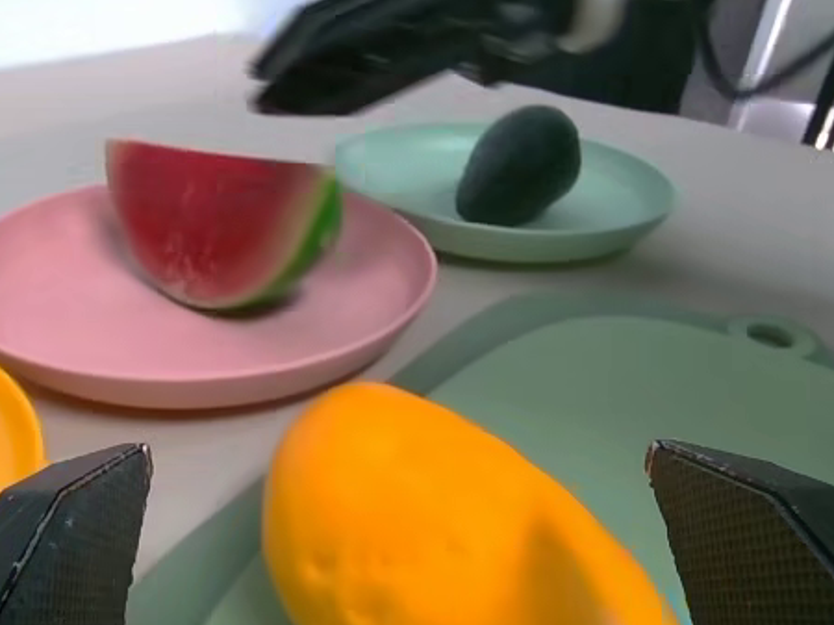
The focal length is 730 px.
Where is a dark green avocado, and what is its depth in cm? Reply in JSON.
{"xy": [518, 160], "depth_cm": 36.5}
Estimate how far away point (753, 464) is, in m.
0.09
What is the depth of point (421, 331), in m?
0.29
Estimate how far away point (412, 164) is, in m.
0.47
